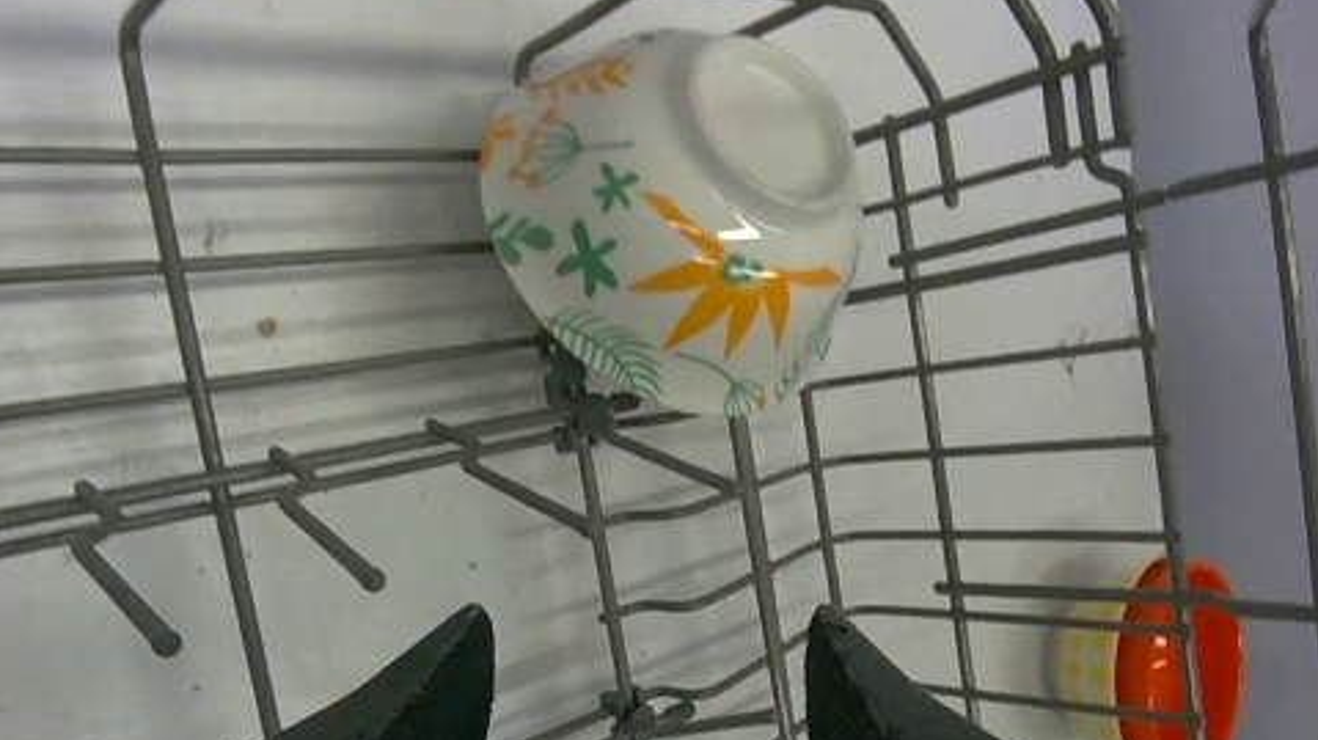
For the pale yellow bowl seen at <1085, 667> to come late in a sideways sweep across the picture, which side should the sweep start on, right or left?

Left

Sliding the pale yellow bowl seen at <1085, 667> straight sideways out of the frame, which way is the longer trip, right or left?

Left

